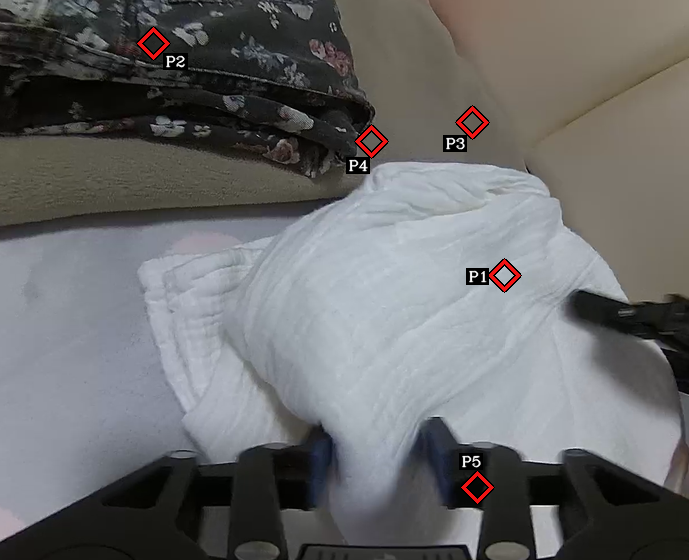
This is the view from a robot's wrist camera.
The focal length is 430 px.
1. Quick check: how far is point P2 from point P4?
0.146 m
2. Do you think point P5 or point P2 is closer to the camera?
point P5
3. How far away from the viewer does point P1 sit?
0.181 m
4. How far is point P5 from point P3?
0.343 m
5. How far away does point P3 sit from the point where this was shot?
0.359 m
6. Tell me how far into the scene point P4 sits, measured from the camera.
0.252 m
